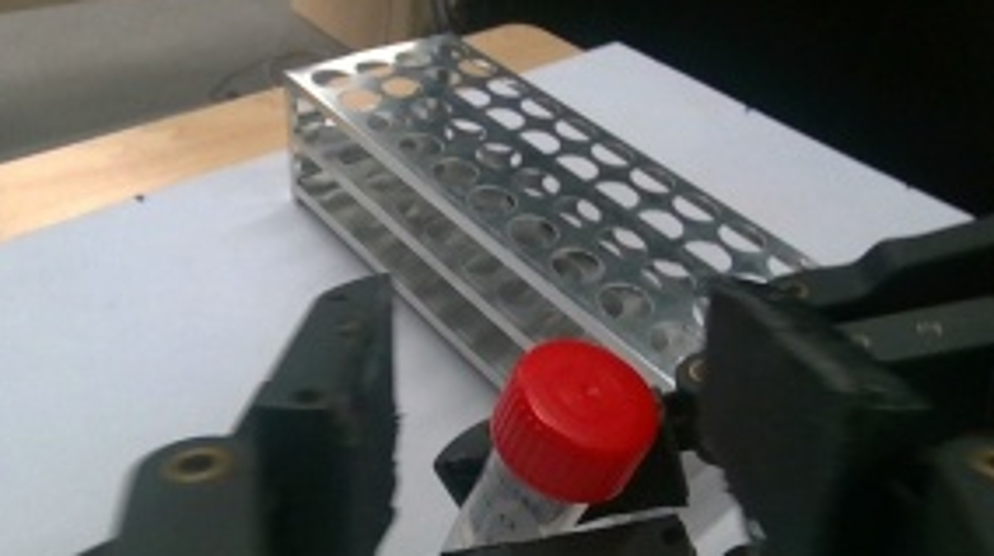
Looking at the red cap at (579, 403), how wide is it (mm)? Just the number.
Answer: 20
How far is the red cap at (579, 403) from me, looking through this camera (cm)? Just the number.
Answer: 10.0
